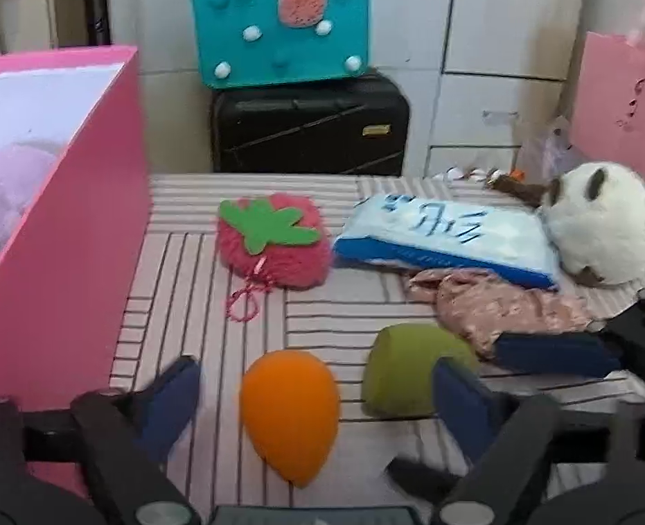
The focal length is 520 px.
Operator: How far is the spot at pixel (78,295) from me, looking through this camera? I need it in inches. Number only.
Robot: 6.9
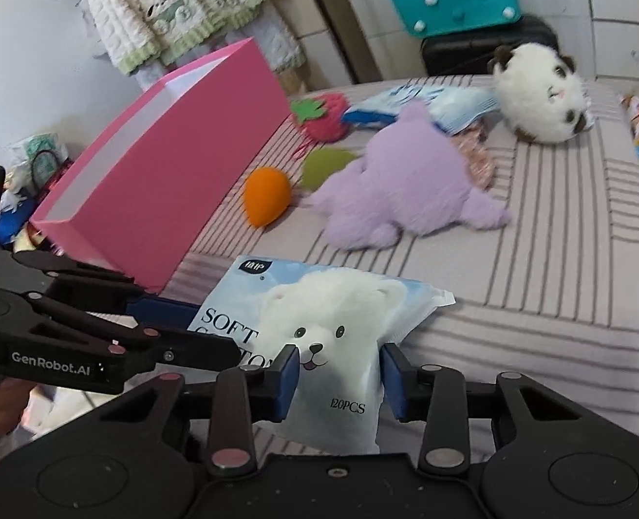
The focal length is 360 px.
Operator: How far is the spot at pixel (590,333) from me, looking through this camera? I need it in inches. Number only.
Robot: 5.3
